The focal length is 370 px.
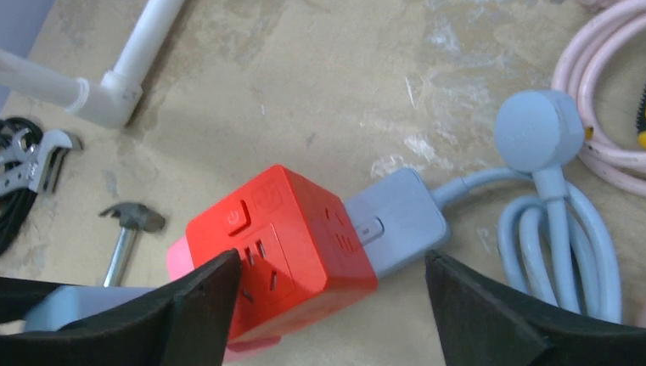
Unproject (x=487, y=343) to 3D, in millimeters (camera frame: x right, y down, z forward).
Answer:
(41, 39, 87)

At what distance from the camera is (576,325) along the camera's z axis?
0.067 meters

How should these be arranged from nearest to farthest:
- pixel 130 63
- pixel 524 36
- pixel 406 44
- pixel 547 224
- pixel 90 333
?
1. pixel 90 333
2. pixel 547 224
3. pixel 524 36
4. pixel 406 44
5. pixel 130 63

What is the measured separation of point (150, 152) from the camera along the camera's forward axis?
0.339m

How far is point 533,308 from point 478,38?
0.187m

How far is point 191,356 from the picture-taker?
9.8cm

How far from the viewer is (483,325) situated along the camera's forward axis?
9.0cm

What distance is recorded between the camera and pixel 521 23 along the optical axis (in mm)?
210

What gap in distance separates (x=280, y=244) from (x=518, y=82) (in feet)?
0.526

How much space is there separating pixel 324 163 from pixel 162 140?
16.9cm

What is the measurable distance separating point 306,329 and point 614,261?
0.165 m

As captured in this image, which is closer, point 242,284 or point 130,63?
point 242,284

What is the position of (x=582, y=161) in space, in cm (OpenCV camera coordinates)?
(12.9, -1.1, 17.7)

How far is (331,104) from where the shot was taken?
258 millimetres

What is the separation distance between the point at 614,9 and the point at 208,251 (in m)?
0.214

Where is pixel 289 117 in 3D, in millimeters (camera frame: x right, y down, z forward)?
(-24, -48, 273)

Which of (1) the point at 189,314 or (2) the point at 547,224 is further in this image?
(2) the point at 547,224

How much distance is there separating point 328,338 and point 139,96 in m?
0.285

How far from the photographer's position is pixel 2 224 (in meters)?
0.407

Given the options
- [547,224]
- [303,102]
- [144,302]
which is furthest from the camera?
[303,102]

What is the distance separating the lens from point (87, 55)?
1.420ft

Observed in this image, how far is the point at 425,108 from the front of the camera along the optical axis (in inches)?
8.88
